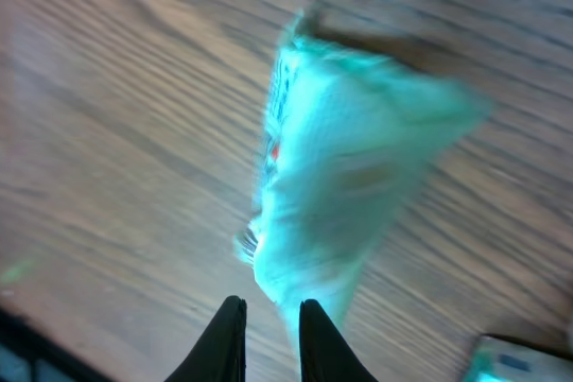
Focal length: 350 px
Q: How far are the pincers' tips from the snack bag near (366, 117) (cm)? Roughly is fine.
A: approx. 8 centimetres
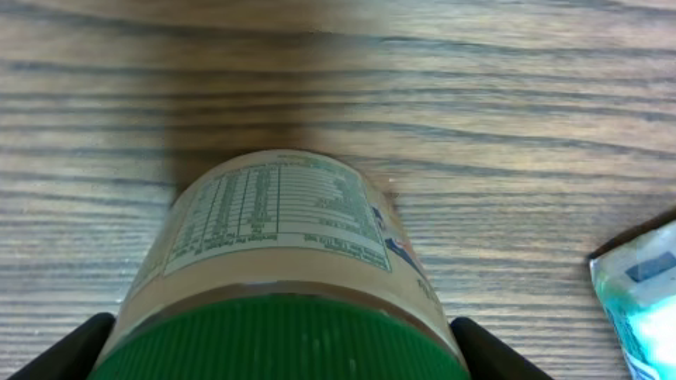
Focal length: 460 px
Q: How far are the pincers' tips from the green lid (cm)? Roughly is fine.
A: approx. 4 centimetres
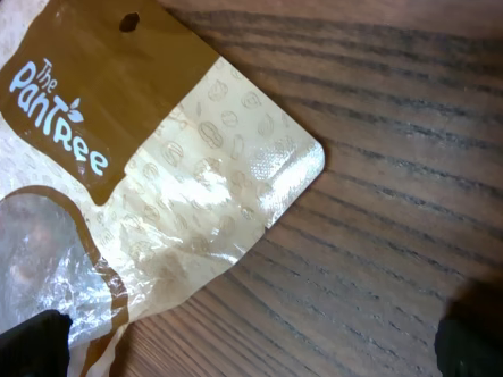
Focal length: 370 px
Q: How far are the pincers' tips from the snack bag near (134, 162) (cm)? Roughly is fine.
A: approx. 6 centimetres
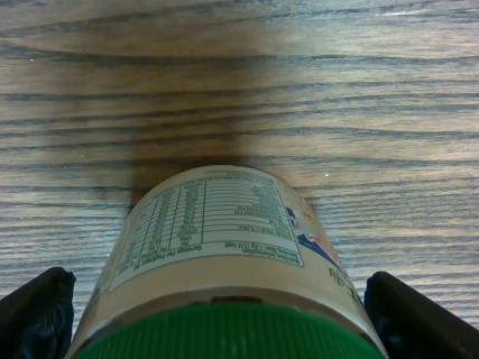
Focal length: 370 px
Q: How far are the pincers' tips from the green lid (cm)? Roughly is fine.
A: approx. 4 centimetres
